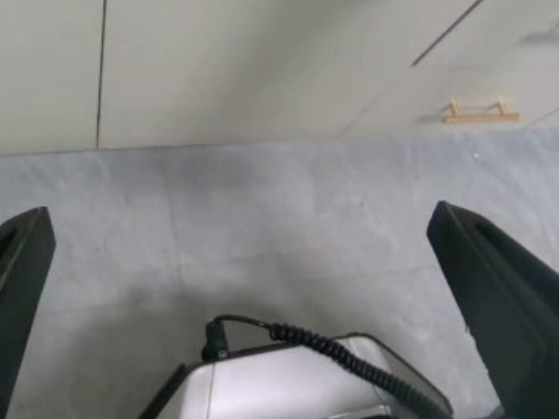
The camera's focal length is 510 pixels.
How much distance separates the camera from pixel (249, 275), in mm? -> Approximately 849 millimeters.
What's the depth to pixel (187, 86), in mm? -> Approximately 626 millimeters.
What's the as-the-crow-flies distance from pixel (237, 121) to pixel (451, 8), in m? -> They're about 0.301 meters apart.
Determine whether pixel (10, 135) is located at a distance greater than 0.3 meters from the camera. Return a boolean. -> true
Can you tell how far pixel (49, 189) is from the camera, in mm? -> About 771 millimeters from the camera.
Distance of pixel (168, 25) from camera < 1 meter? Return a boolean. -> true
